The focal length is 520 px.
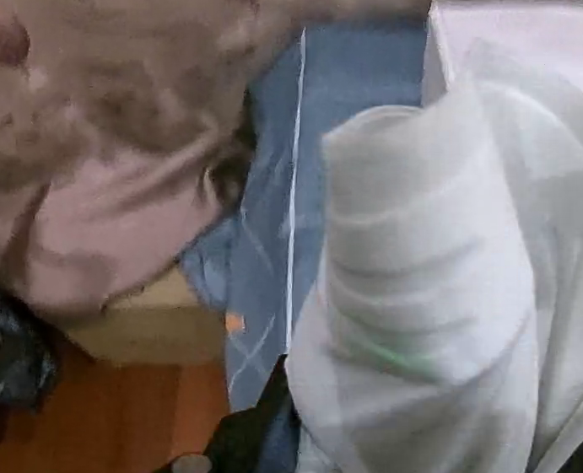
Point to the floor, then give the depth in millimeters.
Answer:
[158,431], 757 millimeters

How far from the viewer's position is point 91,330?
0.689 m

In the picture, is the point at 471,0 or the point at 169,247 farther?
the point at 169,247

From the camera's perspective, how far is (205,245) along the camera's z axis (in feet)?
2.024

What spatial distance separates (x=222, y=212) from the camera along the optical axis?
2.070 ft

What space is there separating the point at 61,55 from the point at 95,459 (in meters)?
0.602

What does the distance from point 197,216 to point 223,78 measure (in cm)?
17.2

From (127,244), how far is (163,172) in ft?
0.325

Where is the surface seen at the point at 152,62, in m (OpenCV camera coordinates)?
(-0.148, -0.173, 0.497)

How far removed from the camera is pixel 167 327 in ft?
2.202

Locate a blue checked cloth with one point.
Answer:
[339,111]

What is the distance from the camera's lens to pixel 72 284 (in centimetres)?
62.2

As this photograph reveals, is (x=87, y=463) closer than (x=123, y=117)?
No

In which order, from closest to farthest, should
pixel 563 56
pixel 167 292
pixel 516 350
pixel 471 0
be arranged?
pixel 516 350, pixel 563 56, pixel 471 0, pixel 167 292

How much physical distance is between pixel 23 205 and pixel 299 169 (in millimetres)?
479

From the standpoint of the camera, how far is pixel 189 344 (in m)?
0.727

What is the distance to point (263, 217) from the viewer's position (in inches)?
17.03

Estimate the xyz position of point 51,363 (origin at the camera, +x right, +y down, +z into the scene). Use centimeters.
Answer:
(-42.6, 21.6, 81.4)

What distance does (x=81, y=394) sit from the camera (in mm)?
808
